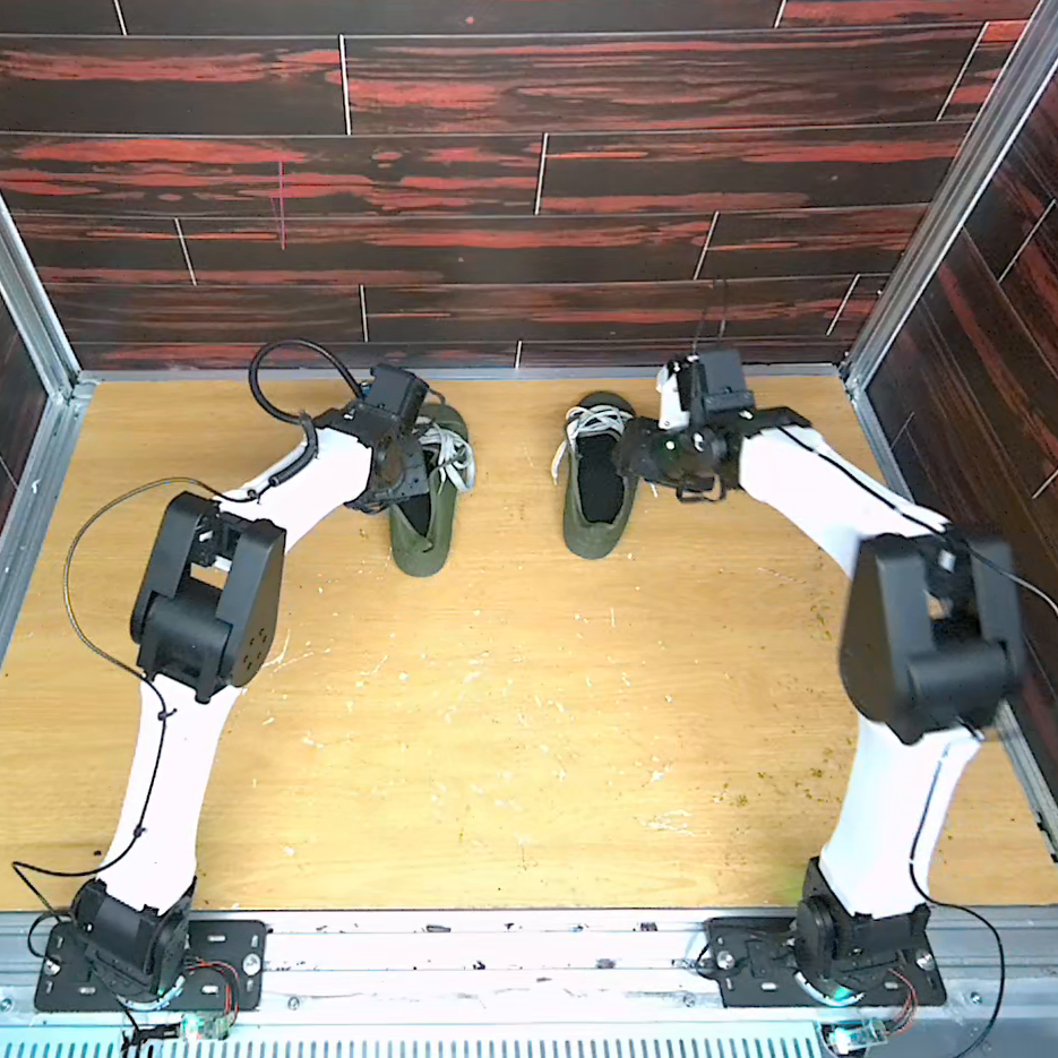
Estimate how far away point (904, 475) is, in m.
1.165
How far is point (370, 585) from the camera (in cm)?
100.7
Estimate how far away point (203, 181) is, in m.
0.999
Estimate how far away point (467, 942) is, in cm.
78.4
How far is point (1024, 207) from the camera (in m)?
0.916
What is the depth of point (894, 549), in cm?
53.4
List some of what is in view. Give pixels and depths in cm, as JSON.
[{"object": "front aluminium frame rail", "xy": [342, 983], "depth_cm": 75.2}]
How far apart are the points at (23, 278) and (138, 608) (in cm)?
67.1
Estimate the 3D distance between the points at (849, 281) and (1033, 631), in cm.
49.8
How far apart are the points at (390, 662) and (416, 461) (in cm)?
23.2
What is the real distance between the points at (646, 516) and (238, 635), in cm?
62.6
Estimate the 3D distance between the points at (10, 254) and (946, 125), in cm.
114.4
